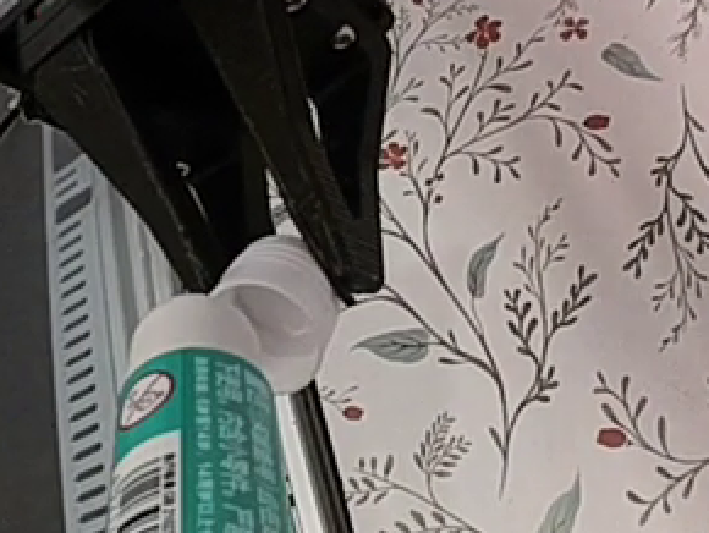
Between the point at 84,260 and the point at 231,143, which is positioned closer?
the point at 231,143

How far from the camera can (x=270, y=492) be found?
96mm

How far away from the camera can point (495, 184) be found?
0.352m

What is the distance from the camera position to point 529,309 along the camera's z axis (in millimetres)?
320

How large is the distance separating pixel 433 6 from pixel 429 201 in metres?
0.117

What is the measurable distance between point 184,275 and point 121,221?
292 millimetres

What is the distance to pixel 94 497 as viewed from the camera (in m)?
0.368

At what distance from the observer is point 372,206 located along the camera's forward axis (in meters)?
0.177

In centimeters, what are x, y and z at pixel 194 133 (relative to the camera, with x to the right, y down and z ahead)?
(-3.8, -3.2, 19.7)

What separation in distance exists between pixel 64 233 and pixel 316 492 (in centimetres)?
23.6

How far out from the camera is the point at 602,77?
35.0 cm

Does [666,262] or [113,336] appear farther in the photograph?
[113,336]

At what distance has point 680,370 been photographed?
11.12 inches

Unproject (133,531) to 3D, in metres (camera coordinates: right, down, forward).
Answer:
(-0.023, 0.030, 0.087)

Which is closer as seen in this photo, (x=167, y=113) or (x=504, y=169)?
(x=167, y=113)

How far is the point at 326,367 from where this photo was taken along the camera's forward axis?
1.144 feet

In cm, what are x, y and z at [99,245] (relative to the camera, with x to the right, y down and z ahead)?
(-14.1, -1.0, 44.7)

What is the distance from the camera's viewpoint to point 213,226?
0.196m

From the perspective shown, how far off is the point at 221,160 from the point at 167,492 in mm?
123

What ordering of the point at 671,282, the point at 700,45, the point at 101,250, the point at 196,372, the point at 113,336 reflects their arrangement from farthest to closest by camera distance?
the point at 101,250, the point at 113,336, the point at 700,45, the point at 671,282, the point at 196,372

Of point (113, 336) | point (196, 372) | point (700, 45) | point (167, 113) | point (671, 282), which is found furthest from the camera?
point (113, 336)

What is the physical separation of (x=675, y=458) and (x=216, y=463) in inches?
8.62
